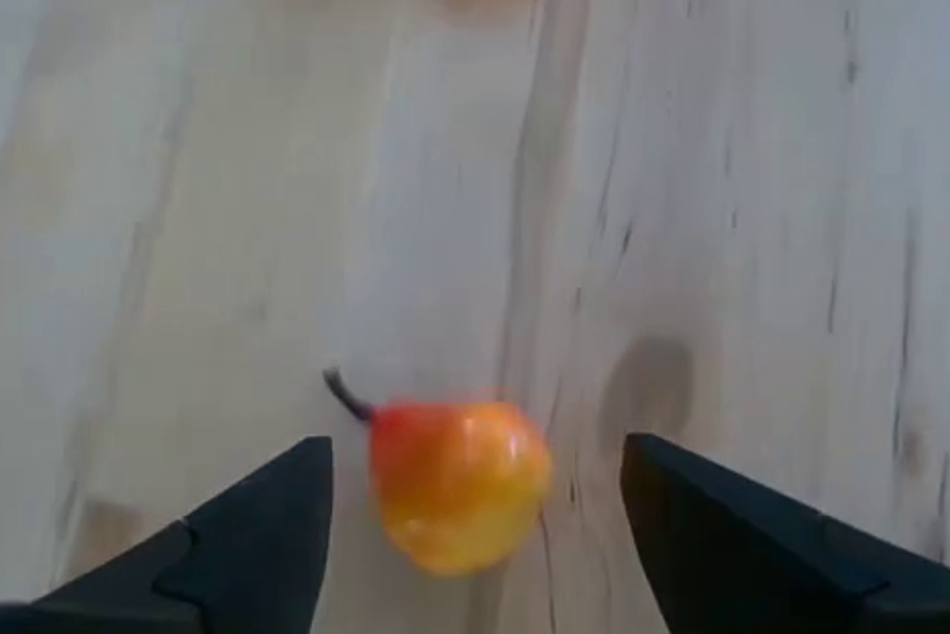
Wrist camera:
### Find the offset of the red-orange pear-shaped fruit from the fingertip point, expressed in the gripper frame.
left by 0.6cm; up by 0.2cm; back by 0.2cm

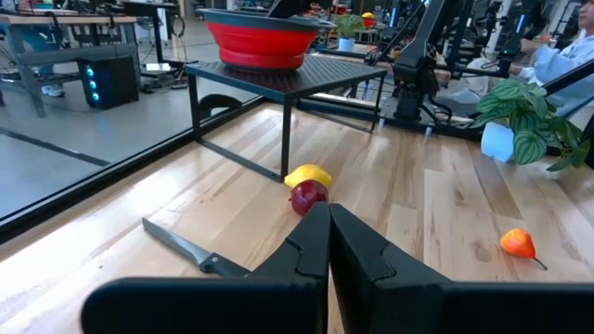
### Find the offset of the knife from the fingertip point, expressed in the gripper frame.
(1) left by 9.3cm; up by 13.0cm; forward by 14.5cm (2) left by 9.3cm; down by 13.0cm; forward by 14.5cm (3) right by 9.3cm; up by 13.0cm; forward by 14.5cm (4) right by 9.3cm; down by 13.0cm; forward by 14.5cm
2

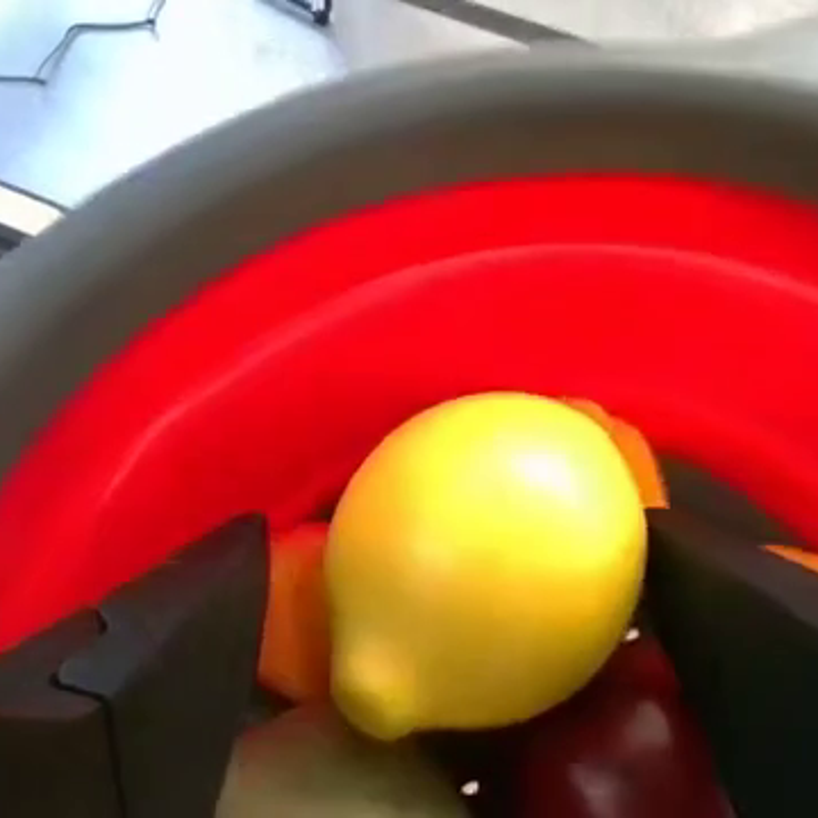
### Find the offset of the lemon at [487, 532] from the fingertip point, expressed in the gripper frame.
right by 0.2cm; up by 0.3cm; back by 0.5cm

